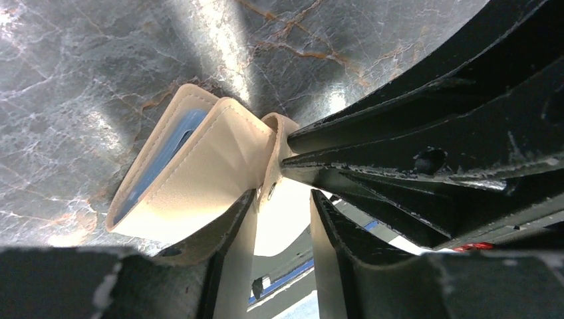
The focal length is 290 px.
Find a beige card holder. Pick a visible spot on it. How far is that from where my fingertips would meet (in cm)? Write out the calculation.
Where the fingertips would meet: pixel (282, 196), depth ~ 14.9 cm
Beige card holder: pixel (233, 149), depth ~ 12.7 cm
Ahead = object depth - fingertip depth = 12.7 - 14.9 = -2.2 cm
Right of the fingertips ~ -2.1 cm
Down from the fingertips ~ -2.3 cm
Distance = sqrt(ahead**2 + right**2 + down**2) = sqrt((-2.2)**2 + (-2.1)**2 + (-2.3)**2) = 3.8 cm
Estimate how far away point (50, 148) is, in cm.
10.7
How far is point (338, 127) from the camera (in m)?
0.124
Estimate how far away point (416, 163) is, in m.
0.086
